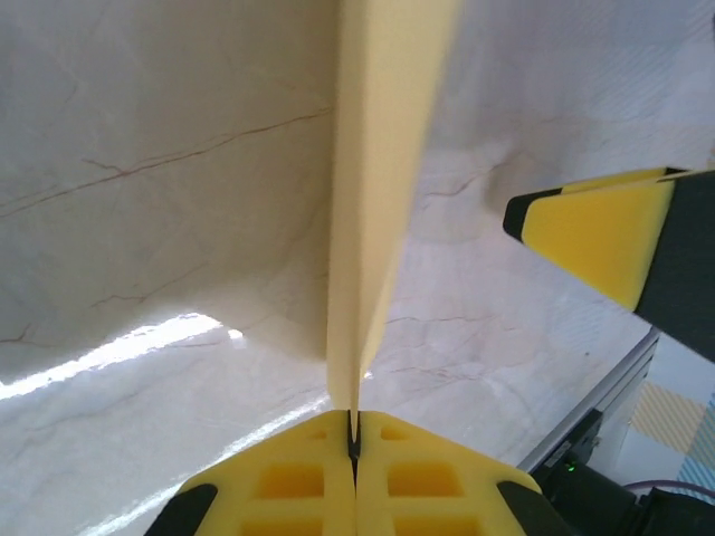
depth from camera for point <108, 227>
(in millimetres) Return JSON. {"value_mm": 93}
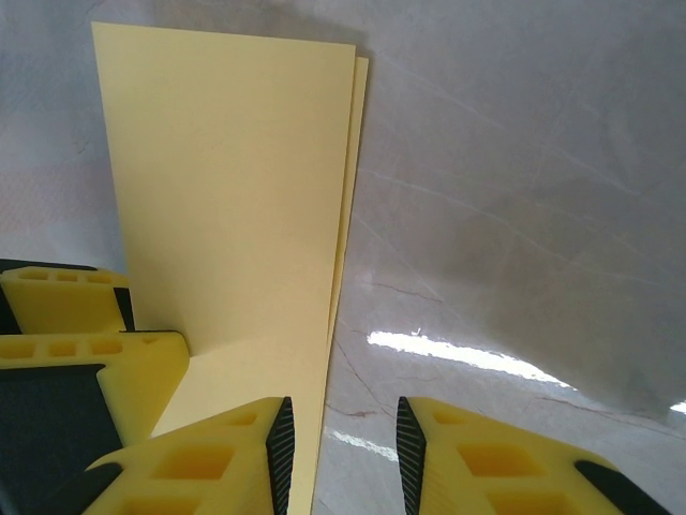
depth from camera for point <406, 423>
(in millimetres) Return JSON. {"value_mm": 80}
